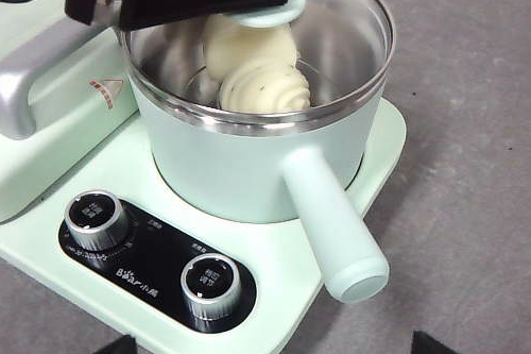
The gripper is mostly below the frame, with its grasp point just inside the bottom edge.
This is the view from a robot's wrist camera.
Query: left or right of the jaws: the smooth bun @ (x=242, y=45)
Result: left
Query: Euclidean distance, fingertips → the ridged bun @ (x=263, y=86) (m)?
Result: 0.205 m
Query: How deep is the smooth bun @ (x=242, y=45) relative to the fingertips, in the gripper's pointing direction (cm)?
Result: 23.1 cm
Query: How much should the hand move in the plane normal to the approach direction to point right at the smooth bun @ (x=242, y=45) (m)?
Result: left 0.021 m / up 0.074 m
